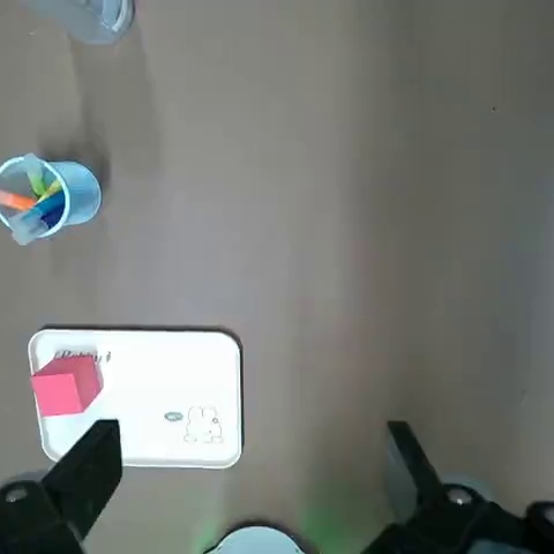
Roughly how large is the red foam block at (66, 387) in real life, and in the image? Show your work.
Actual size ~ 8.4 cm
Edge pixels: (59, 357), (73, 413)
Size in the image = sqrt((73 - 59)**2 + (413 - 357)**2) = 58 px
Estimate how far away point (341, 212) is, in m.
0.589
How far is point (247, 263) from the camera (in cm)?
61.0
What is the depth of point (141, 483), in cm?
70.4
